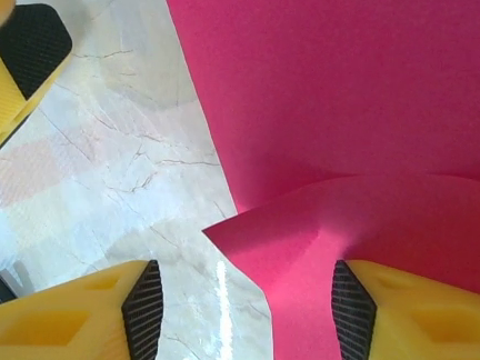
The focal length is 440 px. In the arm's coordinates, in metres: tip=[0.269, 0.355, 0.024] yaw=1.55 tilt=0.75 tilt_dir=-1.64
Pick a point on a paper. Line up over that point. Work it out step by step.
Paper: pixel (467, 235)
Going straight down, the gripper lands at: (278, 256)
Error right in the image: about 0.036 m
Error up in the image: about 0.024 m
Image right, in the arm's axes = (cos(yaw), sin(yaw)) = (cos(1.55), sin(1.55)) = (0.021, 1.000)
Image up, in the arm's axes = (-sin(yaw), cos(yaw)) = (-1.000, 0.021)
Move = error right * image right + error up * image up = 0.036 * (0.021, 1.000) + 0.024 * (-1.000, 0.021) = (-0.023, 0.037) m
Goal = tip + move = (0.269, 0.355) + (-0.023, 0.037) = (0.246, 0.392) m
Length of the move = sqrt((-0.023)^2 + 0.037^2) = 0.044 m
Lined up before moving (within 0.02 m)? 0.044 >= 0.02, so no
